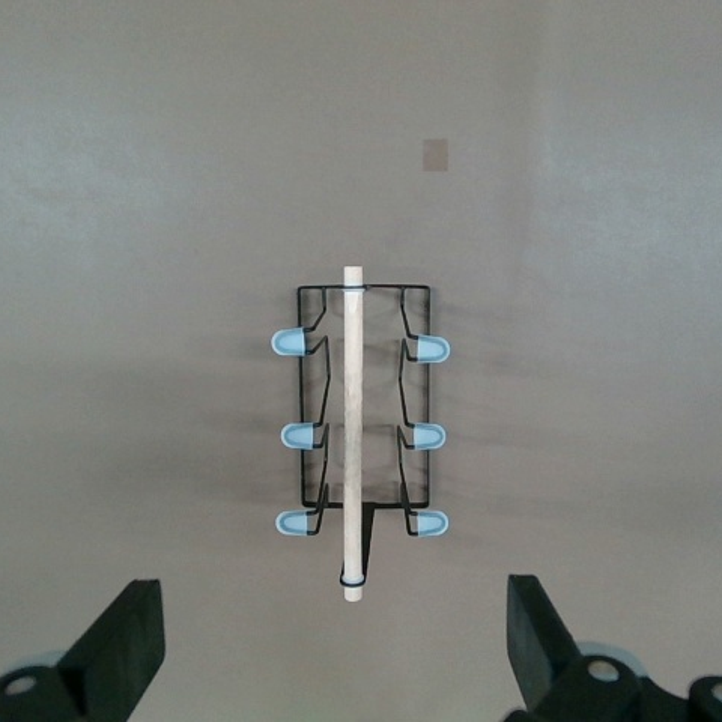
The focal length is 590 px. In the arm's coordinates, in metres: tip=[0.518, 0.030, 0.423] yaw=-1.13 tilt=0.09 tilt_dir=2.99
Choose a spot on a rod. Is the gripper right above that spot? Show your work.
Rod: pixel (355, 545)
Going straight down, the gripper lands at: (385, 360)
Gap right in the image ≈ -0.019 m
Gap up in the image ≈ -0.113 m
Image right, in the arm's axes = (cos(yaw), sin(yaw)) = (cos(-1.13), sin(-1.13)) = (0.427, -0.904)
Image up, in the arm's axes = (-sin(yaw), cos(yaw)) = (0.904, 0.427)
Move = gap right × image right + gap up × image up = -0.019 × (0.427, -0.904) + (-0.113) × (0.904, 0.427) = (-0.110, -0.031) m
New position = tip + move = (0.518, 0.030) + (-0.110, -0.031) = (0.408, -0.001) m
Distance to move = √((-0.110)² + (-0.031)²) = 0.114 m
Lined up (within 0.02 m)? 0.114 ≥ 0.02, so no
